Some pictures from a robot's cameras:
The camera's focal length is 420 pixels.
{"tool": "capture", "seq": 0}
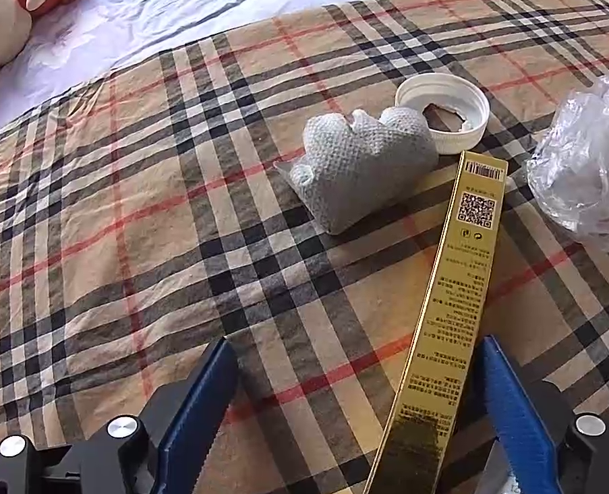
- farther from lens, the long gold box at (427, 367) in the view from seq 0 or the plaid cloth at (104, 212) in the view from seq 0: plaid cloth
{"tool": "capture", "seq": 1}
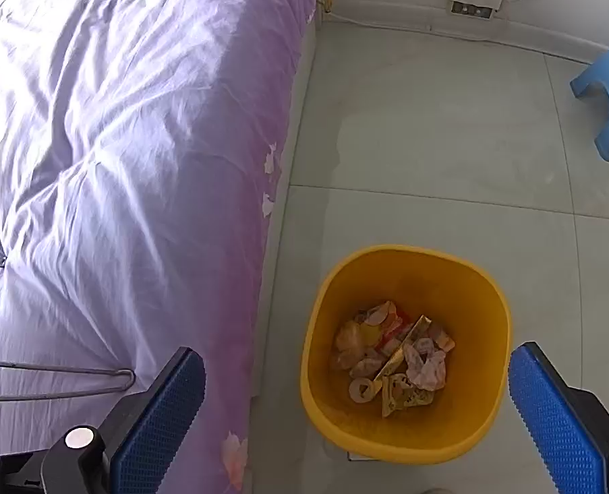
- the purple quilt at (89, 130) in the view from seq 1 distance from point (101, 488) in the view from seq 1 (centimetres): 42.0
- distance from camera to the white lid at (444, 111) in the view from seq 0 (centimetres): 16.6
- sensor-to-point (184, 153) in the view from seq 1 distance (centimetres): 35.9
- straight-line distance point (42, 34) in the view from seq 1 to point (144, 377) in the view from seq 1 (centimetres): 54.9
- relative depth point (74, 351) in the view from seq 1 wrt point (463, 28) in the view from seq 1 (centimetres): -63.4
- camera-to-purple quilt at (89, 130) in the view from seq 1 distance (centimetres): 39.8
